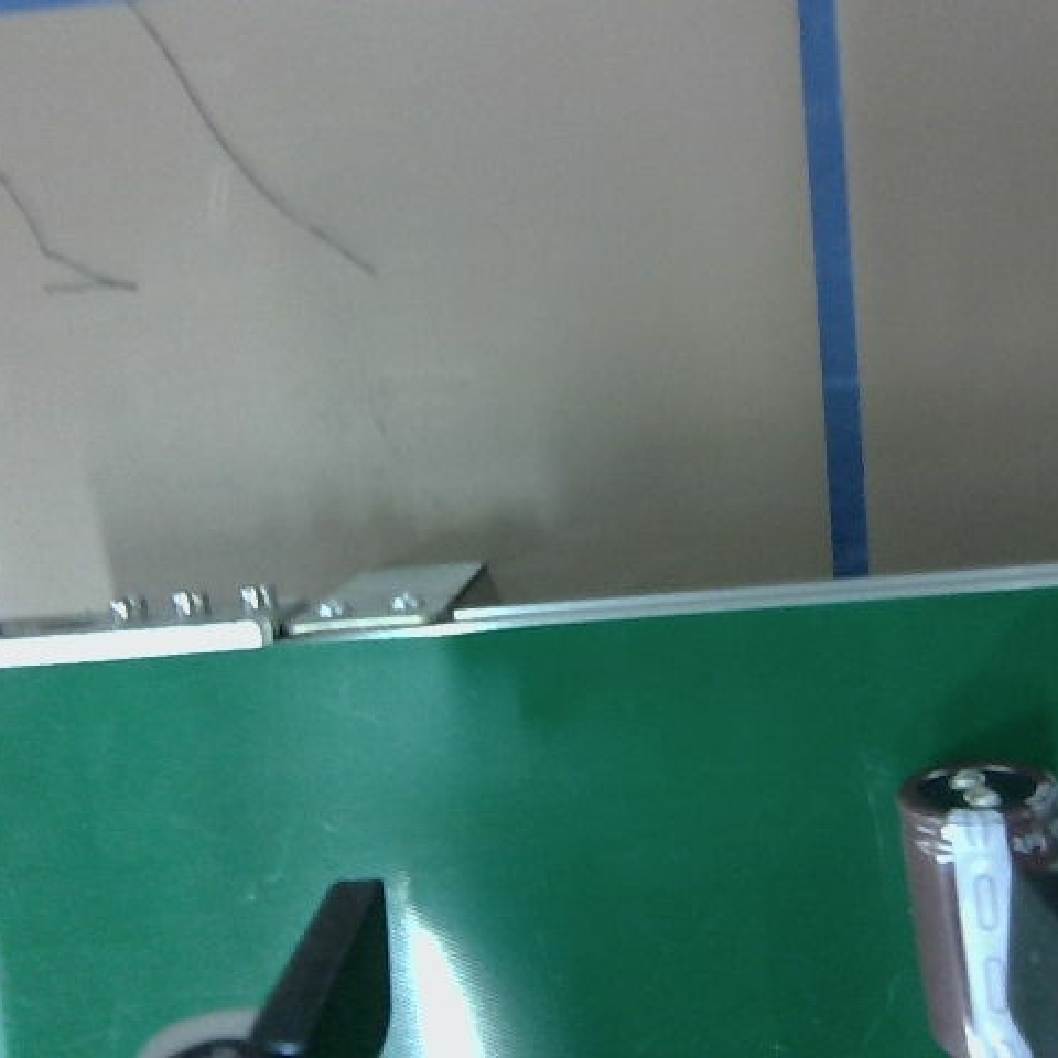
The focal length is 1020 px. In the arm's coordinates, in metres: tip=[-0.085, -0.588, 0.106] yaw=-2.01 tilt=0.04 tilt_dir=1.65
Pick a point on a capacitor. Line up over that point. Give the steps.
Capacitor: pixel (979, 821)
Going straight down, the gripper lands at: (679, 789)
Gap right in the image ≈ 0.053 m
Gap up in the image ≈ 0.002 m
Image right, in the arm's axes = (cos(yaw), sin(yaw)) = (cos(-2.01), sin(-2.01)) = (-0.425, -0.905)
Image up, in the arm's axes = (-sin(yaw), cos(yaw)) = (0.905, -0.425)
Move = gap right * image right + gap up * image up = 0.053 * (-0.425, -0.905) + 0.002 * (0.905, -0.425) = (-0.021, -0.049) m
Goal = tip + move = (-0.085, -0.588) + (-0.021, -0.049) = (-0.106, -0.637) m
Distance to move = sqrt((-0.021)^2 + (-0.049)^2) = 0.053 m
Lined up before the move (within 0.02 m)? 0.053 >= 0.02, so no
